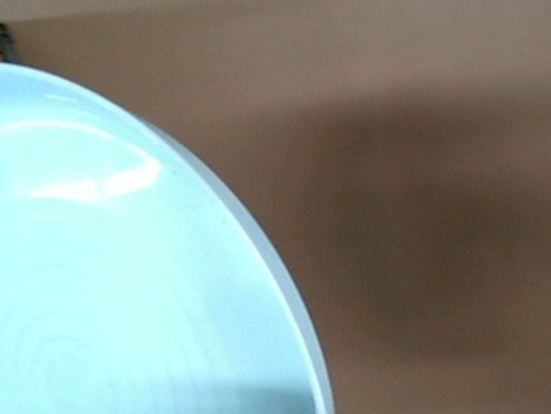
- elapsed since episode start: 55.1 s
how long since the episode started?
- It's been 55.1 s since the episode started.
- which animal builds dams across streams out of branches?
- the beaver
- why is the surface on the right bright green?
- It isn't green, the surface on the right is plain brown.
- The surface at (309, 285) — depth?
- 51.6 centimeters
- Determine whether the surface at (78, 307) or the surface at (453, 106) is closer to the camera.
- The surface at (78, 307)
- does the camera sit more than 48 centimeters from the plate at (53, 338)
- No
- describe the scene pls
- A shiny pale blue plate or shallow dish fills the lower left, partly out of frame. The rest is a plain brown surface with a soft dark shadow on the right, and a small dark object just peeks in at the top left edge.
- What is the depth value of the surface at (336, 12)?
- 44.4 centimeters
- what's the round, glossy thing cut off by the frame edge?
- a plate or shallow dish
